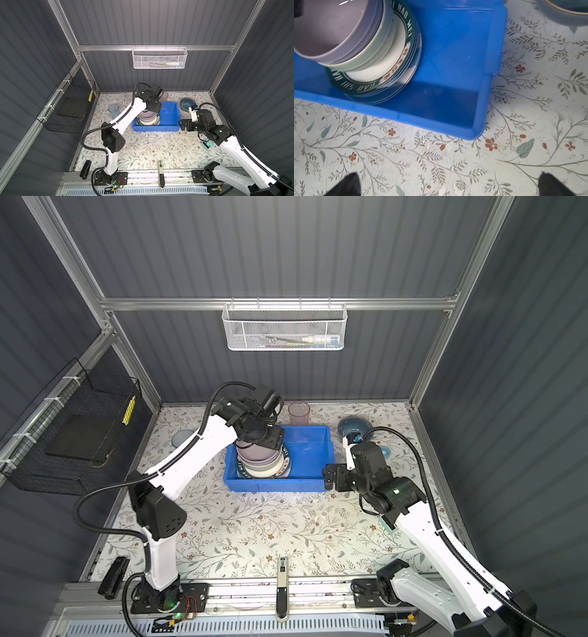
fingers -> the pale green bowl at (374, 48): lateral, vertical, depth, in mm?
Left by 116 mm, up by 0 mm, forward by 215 mm
Relative to my gripper, is the green lettered plate at (408, 46) on the left or the right?
Left
How far forward along the tool axis does the green lettered plate at (408, 46) sit relative to the gripper's fingertips, in mm?
256 mm
